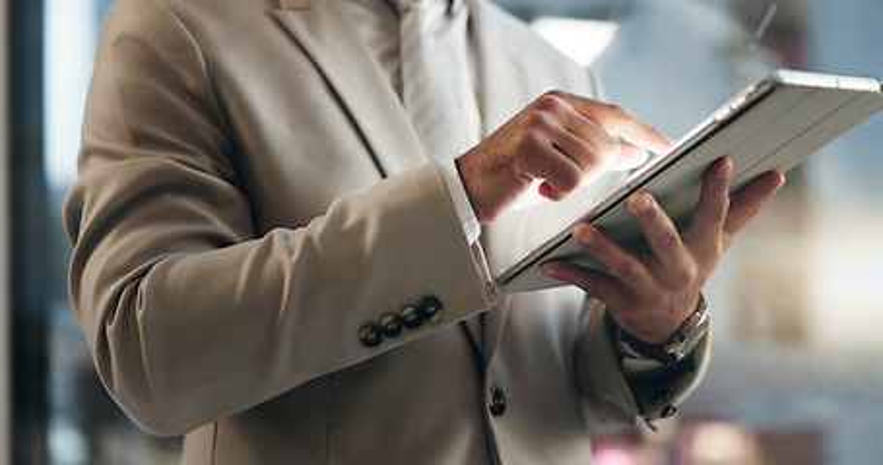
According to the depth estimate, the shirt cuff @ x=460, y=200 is 98.8 cm from the camera.
